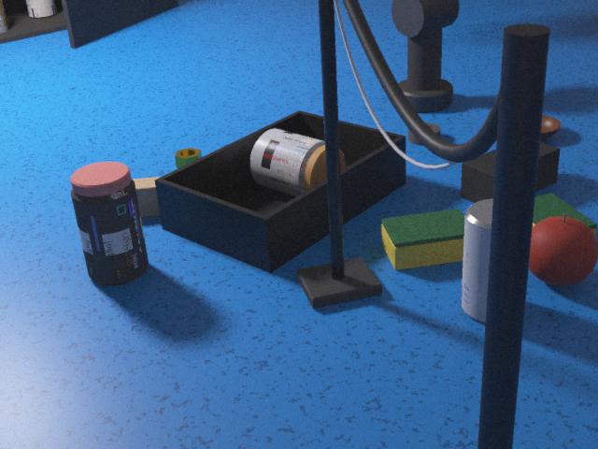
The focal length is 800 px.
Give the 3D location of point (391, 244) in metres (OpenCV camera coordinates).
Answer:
(0.112, 0.024, 0.975)

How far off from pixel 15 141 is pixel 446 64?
0.862 meters

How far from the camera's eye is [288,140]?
3.690ft

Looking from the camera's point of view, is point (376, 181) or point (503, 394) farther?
point (376, 181)

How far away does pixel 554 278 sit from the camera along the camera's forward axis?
2.939ft

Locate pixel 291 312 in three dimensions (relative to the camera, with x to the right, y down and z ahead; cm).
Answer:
(-0.8, 10.0, 90.9)

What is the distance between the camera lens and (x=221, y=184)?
1160 mm

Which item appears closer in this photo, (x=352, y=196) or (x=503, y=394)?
(x=503, y=394)

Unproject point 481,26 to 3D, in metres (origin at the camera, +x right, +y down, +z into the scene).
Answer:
(0.429, -0.464, 1.889)

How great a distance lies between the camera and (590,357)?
809 mm

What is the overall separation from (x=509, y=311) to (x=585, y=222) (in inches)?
21.06

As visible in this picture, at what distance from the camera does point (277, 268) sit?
39.11 inches

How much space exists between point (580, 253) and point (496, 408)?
1.260 feet

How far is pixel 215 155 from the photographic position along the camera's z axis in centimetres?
113.3

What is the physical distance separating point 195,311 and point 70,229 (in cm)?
29.6

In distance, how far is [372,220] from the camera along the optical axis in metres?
1.089

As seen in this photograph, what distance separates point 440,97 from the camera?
55.61 inches

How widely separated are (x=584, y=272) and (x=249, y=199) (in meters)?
0.479

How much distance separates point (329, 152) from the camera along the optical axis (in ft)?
2.819

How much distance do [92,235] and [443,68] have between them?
93.6 centimetres
